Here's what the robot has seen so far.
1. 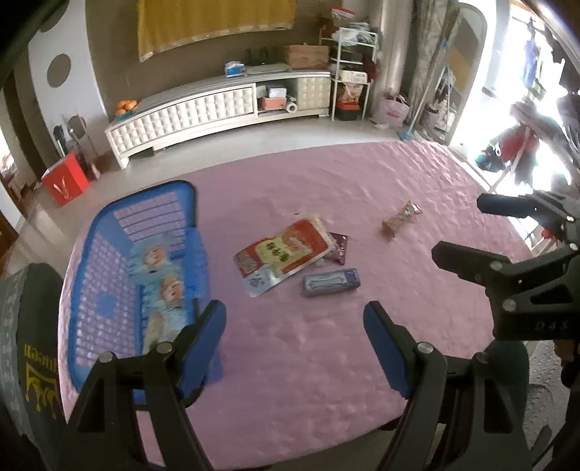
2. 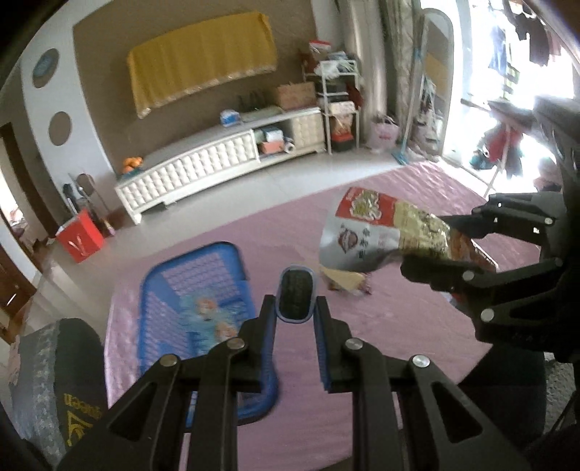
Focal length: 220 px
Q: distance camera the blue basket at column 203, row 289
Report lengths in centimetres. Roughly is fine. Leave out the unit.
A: 35
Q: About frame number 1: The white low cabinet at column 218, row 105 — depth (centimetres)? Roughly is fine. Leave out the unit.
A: 122
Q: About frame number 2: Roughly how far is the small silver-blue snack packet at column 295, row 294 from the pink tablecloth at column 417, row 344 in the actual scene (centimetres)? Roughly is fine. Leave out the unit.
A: 30
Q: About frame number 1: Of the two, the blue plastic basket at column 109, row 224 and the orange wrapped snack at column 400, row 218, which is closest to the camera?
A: blue plastic basket
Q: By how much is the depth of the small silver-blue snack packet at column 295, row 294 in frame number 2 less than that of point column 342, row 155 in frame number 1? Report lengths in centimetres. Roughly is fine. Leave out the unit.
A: 39
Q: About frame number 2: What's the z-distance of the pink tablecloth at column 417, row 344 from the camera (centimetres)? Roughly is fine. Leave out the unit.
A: 29
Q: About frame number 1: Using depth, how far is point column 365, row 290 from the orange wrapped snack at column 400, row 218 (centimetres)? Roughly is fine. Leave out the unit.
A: 15
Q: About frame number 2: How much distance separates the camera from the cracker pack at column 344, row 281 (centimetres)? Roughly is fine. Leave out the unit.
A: 38
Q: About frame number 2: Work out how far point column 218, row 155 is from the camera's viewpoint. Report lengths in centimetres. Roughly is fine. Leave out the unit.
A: 143
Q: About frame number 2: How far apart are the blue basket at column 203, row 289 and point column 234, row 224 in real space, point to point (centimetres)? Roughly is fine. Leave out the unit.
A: 24
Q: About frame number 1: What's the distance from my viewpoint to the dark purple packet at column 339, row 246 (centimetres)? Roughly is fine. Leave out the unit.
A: 34
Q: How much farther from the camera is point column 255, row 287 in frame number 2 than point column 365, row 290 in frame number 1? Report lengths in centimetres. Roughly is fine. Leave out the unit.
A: 11
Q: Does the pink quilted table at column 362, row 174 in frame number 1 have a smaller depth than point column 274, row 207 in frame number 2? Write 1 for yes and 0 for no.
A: 1
